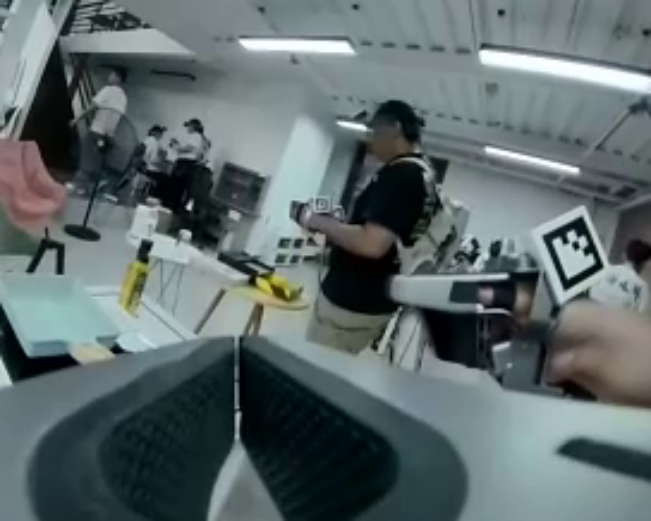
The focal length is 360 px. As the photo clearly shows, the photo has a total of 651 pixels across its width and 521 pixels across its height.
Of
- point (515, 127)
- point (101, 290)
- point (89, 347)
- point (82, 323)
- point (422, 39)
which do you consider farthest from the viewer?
point (515, 127)

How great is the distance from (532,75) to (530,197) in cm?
307.5

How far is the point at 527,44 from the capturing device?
2.444 metres

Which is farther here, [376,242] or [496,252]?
[376,242]

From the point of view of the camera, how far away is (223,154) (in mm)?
4873

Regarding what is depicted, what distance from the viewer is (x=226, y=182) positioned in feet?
16.163

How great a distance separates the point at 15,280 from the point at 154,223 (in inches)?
53.87

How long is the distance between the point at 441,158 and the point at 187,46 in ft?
13.814

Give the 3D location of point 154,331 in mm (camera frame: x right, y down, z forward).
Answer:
(-416, 194, 853)

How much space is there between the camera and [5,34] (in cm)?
187.3

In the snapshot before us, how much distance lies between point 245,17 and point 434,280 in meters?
3.975

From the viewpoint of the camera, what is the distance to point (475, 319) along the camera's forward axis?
1.160 ft

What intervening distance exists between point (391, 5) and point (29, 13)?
127.18 inches

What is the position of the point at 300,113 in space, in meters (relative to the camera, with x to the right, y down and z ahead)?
(-0.296, -2.035, 4.756)

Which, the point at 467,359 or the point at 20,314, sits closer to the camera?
the point at 467,359

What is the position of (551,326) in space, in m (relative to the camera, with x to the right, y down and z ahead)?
(0.186, 0.060, 0.297)

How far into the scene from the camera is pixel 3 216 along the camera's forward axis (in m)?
1.125

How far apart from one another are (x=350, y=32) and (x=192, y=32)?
81.66 inches

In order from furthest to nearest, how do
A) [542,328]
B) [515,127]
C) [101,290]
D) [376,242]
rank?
[515,127], [376,242], [101,290], [542,328]

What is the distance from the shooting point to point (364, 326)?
4.297 ft

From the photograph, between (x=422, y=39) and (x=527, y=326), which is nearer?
(x=527, y=326)

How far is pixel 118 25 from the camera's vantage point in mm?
4423

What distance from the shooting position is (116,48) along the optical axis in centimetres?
425.0
